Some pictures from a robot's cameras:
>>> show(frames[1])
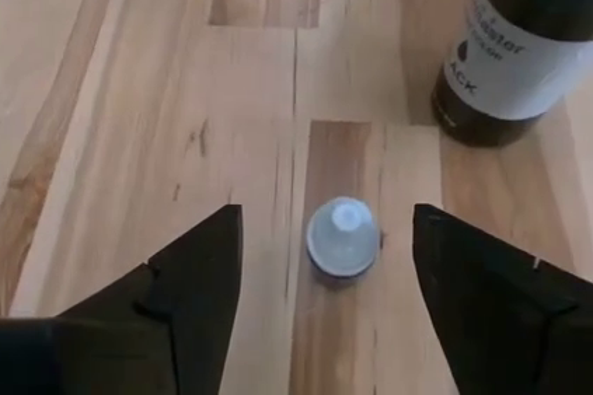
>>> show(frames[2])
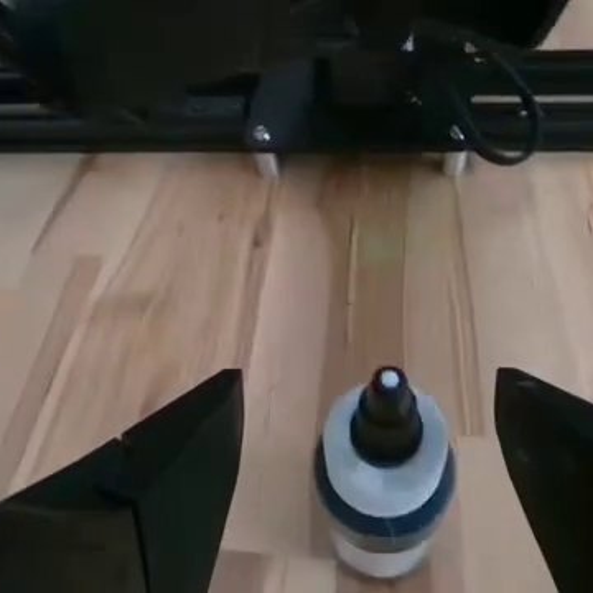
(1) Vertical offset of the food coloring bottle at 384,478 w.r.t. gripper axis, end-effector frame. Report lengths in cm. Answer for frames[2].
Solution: Down by 1.8 centimetres.
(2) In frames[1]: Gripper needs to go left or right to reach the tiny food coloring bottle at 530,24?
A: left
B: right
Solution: B: right
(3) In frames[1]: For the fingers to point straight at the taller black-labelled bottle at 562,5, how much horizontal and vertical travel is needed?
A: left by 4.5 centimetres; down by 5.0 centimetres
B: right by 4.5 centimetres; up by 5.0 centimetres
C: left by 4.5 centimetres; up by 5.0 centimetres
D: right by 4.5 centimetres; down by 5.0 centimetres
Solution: B: right by 4.5 centimetres; up by 5.0 centimetres
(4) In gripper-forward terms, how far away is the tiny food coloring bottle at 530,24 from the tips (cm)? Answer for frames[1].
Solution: 0.7 centimetres.
